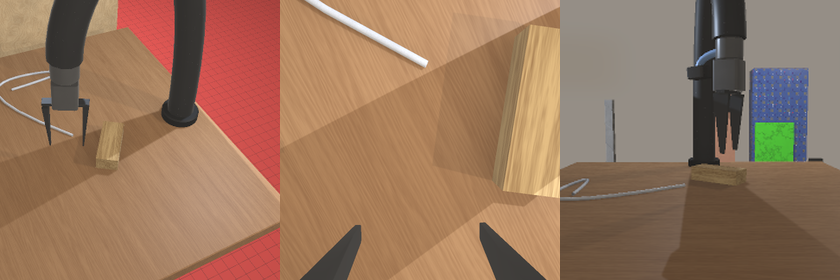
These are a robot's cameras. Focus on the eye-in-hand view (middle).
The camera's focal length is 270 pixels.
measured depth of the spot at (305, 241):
22.8 centimetres.
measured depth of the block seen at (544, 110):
18.6 centimetres.
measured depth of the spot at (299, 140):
22.0 centimetres.
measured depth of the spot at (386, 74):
21.5 centimetres.
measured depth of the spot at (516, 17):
20.9 centimetres.
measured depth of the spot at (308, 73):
21.5 centimetres.
